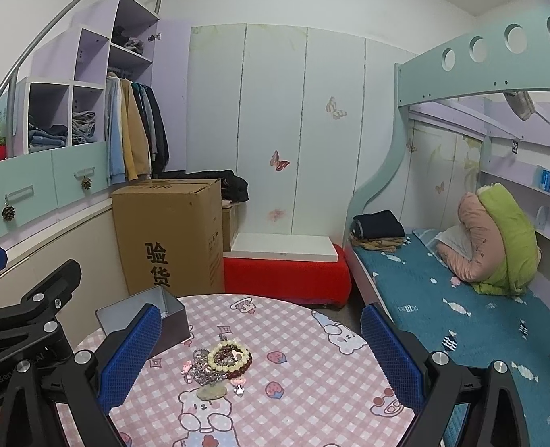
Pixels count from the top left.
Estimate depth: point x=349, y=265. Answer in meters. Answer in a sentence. The z-distance from the camera to point x=349, y=265 is 1.56 m.
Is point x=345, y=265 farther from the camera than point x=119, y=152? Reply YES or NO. YES.
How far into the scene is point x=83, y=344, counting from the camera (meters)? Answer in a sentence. The camera sees point x=83, y=344 at a depth of 0.31 m.
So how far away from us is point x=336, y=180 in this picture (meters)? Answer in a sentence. The depth of point x=336, y=180 is 1.62 m.
